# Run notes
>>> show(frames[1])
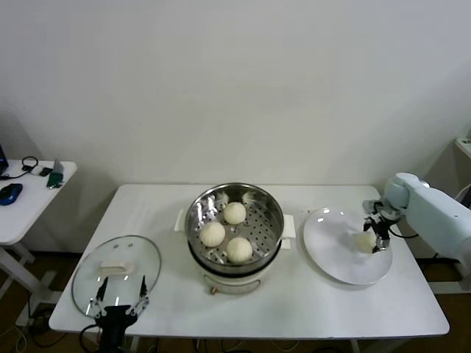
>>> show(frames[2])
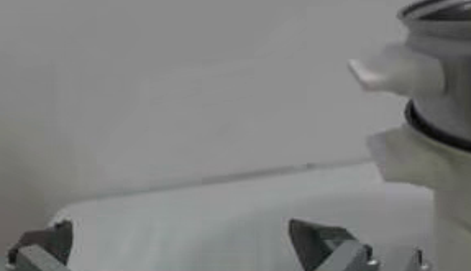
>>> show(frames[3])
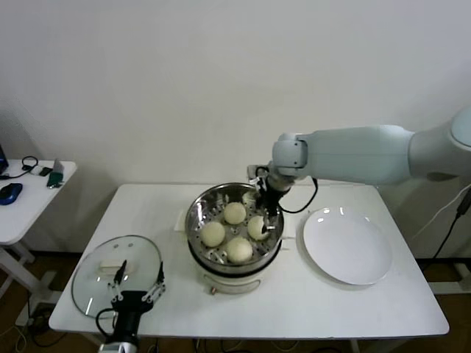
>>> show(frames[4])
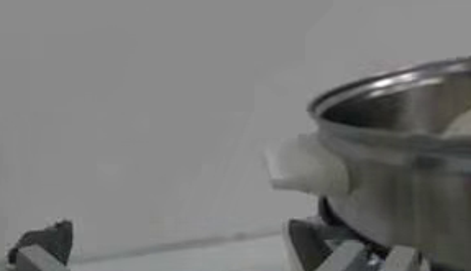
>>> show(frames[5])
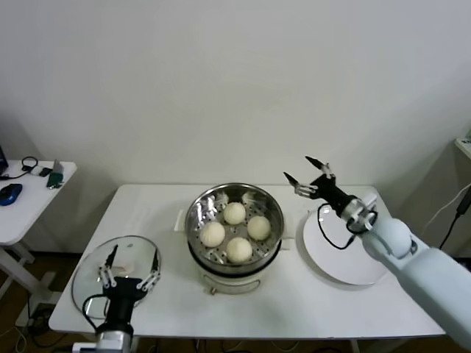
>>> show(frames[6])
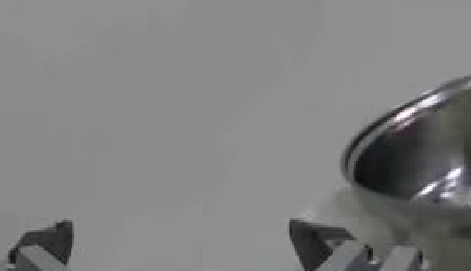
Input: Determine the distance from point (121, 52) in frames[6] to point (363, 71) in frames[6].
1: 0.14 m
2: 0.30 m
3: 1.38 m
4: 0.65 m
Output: 2
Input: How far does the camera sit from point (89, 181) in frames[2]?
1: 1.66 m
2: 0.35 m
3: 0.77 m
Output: 3
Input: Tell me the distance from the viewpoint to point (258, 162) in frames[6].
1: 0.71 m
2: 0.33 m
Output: 1
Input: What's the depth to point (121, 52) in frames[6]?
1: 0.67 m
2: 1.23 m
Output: 1
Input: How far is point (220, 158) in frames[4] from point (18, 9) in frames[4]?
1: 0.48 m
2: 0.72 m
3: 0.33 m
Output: 3
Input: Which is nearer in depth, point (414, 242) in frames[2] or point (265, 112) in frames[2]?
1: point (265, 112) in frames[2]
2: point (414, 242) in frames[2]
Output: 2
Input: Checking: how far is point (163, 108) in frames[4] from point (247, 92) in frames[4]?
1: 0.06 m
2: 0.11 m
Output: 2
